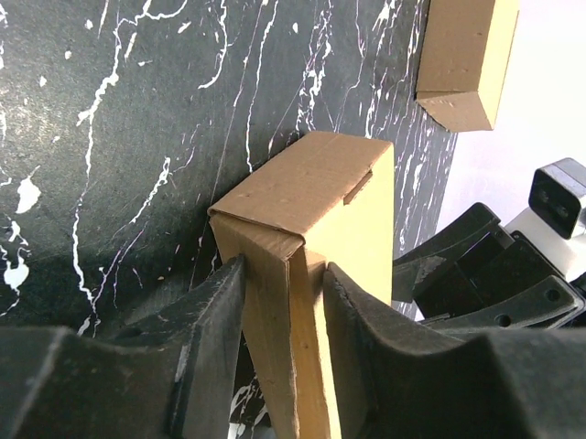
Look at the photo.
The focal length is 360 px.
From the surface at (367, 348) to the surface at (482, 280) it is 0.25 metres.
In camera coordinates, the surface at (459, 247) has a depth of 0.28 metres.
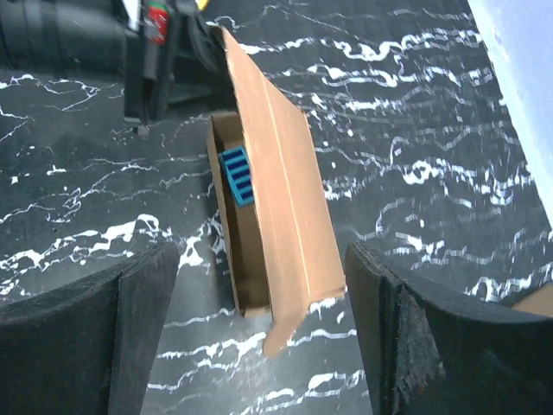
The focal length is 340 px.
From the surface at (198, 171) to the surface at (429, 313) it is 0.31 metres.
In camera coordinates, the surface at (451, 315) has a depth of 0.06 metres.
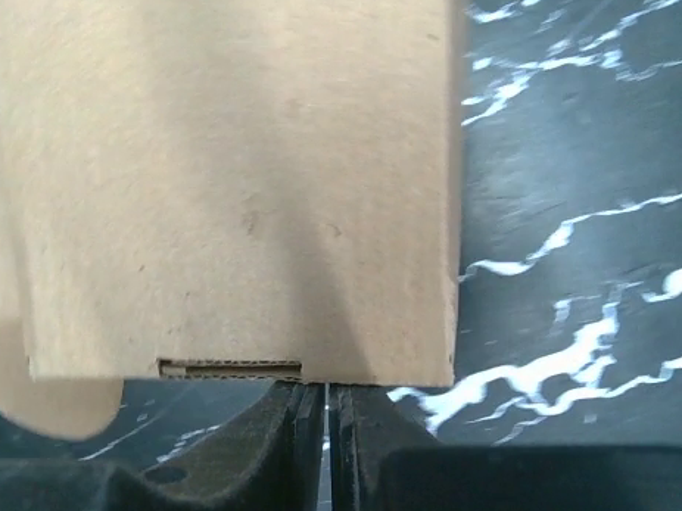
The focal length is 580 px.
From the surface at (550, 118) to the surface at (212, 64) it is 0.09 metres.
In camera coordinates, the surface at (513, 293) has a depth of 0.17 metres.
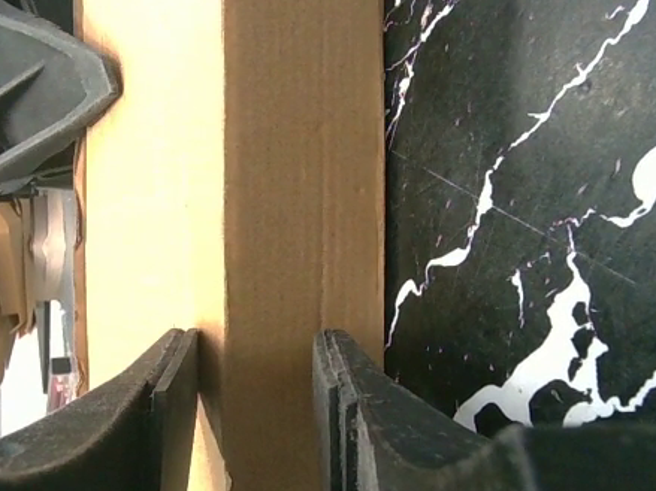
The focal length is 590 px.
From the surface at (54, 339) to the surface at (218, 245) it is 1.24 metres.
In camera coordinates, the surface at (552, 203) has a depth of 0.12 metres.
